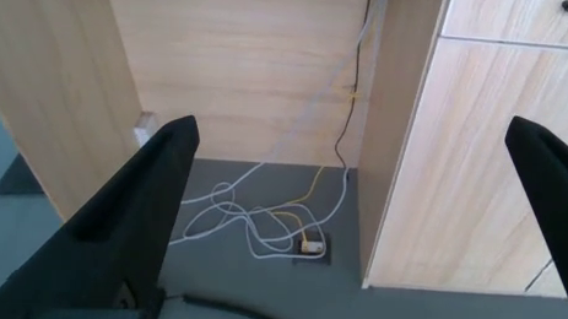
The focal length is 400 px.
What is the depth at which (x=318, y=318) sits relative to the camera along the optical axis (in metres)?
1.140

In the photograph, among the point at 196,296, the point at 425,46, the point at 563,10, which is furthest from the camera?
the point at 196,296

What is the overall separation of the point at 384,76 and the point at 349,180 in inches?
19.77

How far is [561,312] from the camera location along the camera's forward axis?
110.2cm

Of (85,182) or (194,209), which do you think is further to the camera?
(194,209)

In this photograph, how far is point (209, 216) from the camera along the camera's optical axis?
137.1 centimetres

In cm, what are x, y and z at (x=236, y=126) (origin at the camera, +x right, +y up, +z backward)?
(-15.6, 11.3, -142.0)

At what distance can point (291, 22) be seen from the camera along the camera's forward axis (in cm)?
113.4

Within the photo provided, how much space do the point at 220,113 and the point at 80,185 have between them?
0.467 meters

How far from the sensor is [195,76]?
4.253 feet

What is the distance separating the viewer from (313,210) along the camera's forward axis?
1365 mm

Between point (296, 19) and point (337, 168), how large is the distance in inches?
22.50

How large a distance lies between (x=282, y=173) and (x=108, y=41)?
2.219 feet

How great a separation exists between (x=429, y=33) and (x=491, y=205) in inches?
17.48

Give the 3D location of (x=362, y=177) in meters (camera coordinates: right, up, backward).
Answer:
(0.257, -0.056, -1.300)

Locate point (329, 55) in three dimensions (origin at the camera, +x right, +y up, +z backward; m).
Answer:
(0.137, 0.305, -1.185)

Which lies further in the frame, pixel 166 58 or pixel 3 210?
pixel 3 210

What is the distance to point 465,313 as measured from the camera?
111.8 centimetres

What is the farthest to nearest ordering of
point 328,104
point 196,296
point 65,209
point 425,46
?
point 328,104
point 196,296
point 65,209
point 425,46

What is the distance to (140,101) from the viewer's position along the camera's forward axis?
4.530 ft

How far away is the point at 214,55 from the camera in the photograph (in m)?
1.235

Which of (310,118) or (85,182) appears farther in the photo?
(310,118)

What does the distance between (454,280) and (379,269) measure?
21.5 centimetres
